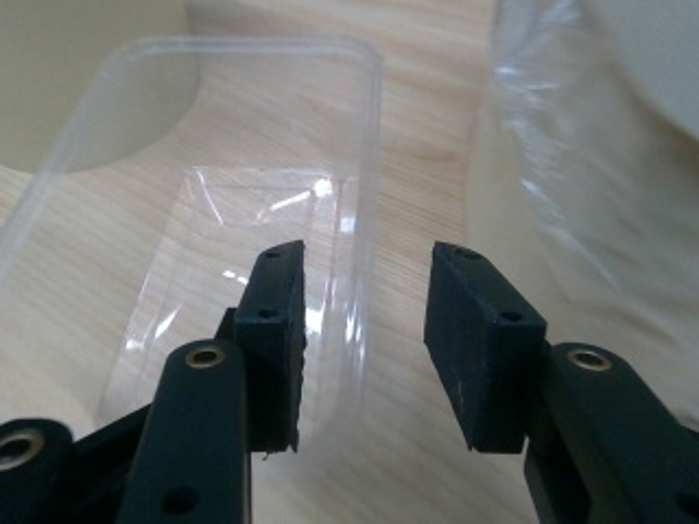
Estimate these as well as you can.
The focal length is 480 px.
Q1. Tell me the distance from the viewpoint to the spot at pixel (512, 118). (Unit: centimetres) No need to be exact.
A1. Estimated at 25 cm.

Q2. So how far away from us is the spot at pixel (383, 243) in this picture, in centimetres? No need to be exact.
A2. That's 22 cm.

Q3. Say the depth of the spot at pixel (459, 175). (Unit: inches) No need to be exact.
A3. Maybe 9 in.

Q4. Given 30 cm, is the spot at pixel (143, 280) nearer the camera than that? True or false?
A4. True.

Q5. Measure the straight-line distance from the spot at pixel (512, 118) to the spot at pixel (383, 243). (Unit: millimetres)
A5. About 101 mm, straight-line.

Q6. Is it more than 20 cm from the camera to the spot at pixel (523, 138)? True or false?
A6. True.

